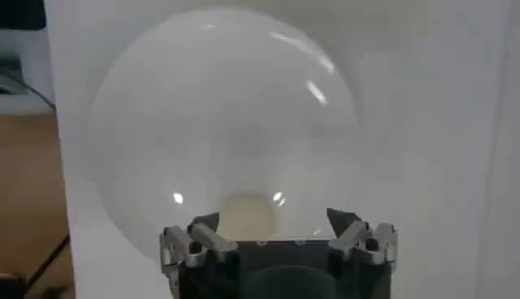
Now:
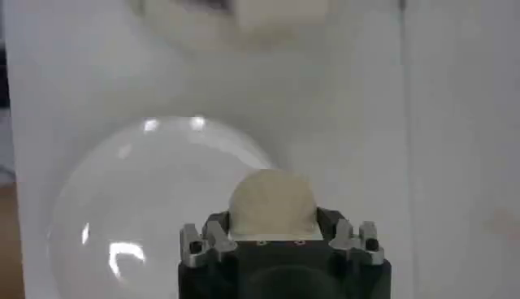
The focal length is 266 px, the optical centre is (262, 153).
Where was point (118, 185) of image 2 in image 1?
[163, 91]
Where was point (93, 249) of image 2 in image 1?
[135, 161]
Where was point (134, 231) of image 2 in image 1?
[179, 146]
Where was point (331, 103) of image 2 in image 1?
[413, 18]
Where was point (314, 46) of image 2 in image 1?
out of view
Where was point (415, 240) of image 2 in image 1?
[488, 193]
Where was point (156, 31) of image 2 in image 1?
out of view
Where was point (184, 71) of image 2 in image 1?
out of view
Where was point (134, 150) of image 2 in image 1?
[183, 49]
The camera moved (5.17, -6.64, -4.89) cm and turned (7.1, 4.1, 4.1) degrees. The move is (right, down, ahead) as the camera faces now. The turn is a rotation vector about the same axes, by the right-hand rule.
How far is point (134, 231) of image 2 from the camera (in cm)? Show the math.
Match in image 1: (179, 146)
Lens distortion: small
Without the rotation = (179, 146) rotated by (-7.1, -4.1, -4.1) degrees = (158, 186)
Parallax in y = 186 − 231 = -45 px
Pixels from centre = 186 − 153 = 33 px
Depth = (focal length × move down − pixels from centre × move ahead) / parallax = (266 × (-6.64) − 33 × (-4.89)) / (-45) = (-1766.24 − (-161.37)) / (-45) = -1604.87 / (-45) = 35.7 cm
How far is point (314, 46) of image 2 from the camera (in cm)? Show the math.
Match in image 1: out of view, so can't triangulate
Depth ≈ 42.7 cm
